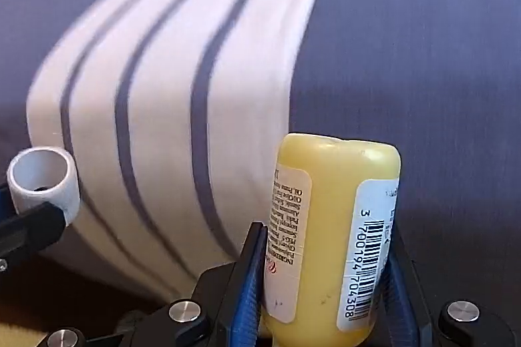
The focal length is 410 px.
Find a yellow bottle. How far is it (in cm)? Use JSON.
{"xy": [326, 237], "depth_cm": 9.0}
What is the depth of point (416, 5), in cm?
20.8
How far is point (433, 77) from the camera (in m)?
0.178
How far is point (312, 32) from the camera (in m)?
0.205
